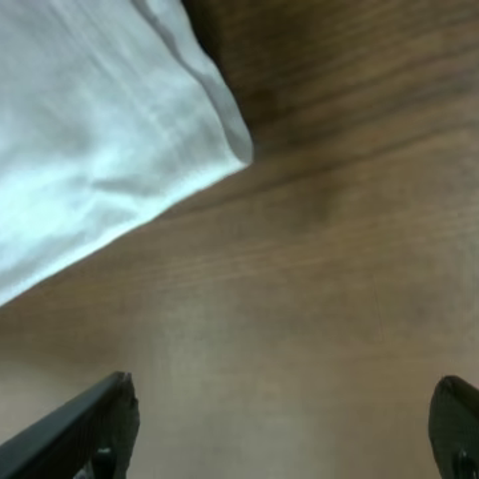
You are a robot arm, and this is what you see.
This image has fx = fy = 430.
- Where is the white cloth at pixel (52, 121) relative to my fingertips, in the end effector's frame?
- 0.073 m left, 0.048 m up, 0.066 m forward
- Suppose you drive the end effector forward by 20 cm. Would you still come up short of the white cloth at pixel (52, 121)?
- no
